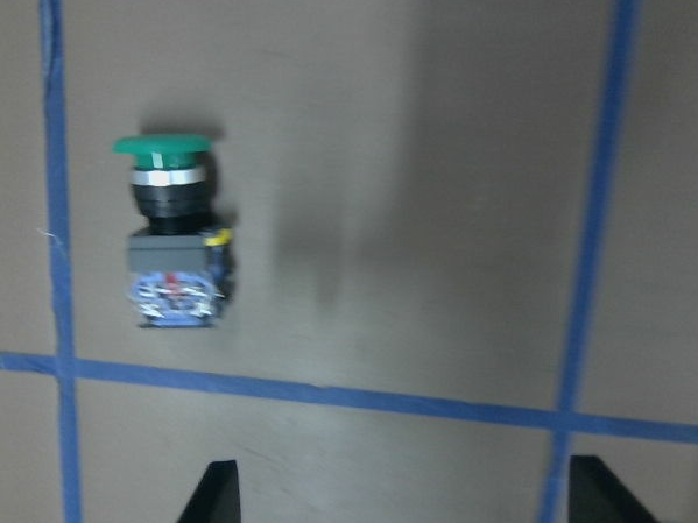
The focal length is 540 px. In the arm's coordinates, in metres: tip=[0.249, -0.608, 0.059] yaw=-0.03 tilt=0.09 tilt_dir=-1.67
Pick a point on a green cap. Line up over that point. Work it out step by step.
Green cap: pixel (171, 152)
Going straight down, the gripper lands at: (387, 369)
Error right in the picture: about -0.084 m
Error up in the picture: about 0.096 m
Picture right, in the arm's axes = (cos(yaw), sin(yaw)) = (cos(-0.03), sin(-0.03)) = (1.000, -0.030)
Picture up, in the arm's axes = (-sin(yaw), cos(yaw)) = (0.030, 1.000)
Move = error right * picture right + error up * picture up = -0.084 * (1.000, -0.030) + 0.096 * (0.030, 1.000) = (-0.081, 0.099) m
Goal = tip + move = (0.249, -0.608) + (-0.081, 0.099) = (0.168, -0.509) m
Length of the move = sqrt((-0.081)^2 + 0.099^2) = 0.128 m
Lined up before the move (within 0.02 m)? 0.128 >= 0.02, so no
